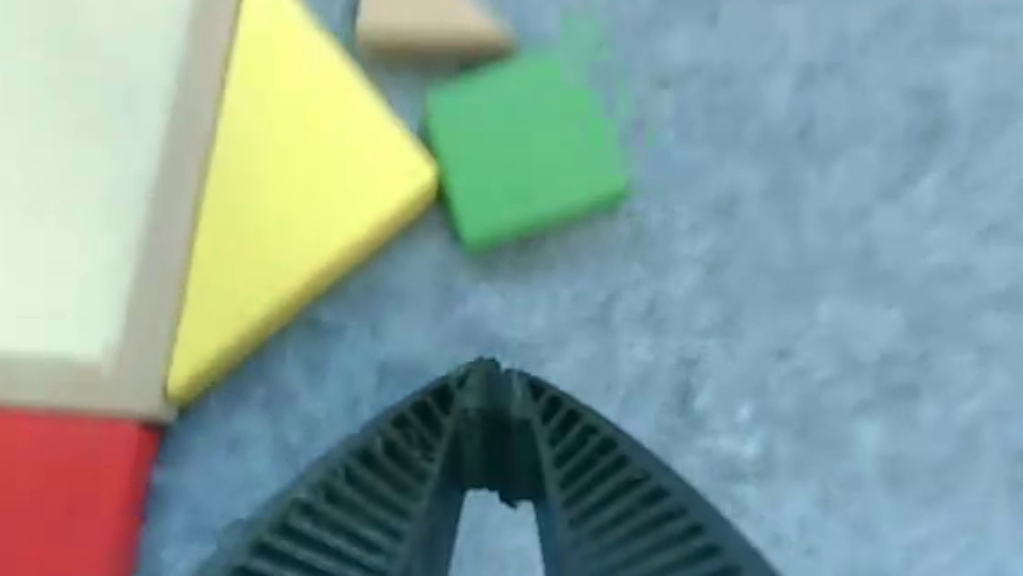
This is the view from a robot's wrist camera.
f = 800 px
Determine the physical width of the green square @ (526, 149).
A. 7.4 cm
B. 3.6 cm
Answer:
B. 3.6 cm
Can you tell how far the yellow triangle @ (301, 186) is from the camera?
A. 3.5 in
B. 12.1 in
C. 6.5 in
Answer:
C. 6.5 in
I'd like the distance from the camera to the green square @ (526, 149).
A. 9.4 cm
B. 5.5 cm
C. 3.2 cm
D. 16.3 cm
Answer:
D. 16.3 cm
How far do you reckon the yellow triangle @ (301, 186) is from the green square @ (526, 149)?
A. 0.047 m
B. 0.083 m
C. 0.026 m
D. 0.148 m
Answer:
A. 0.047 m
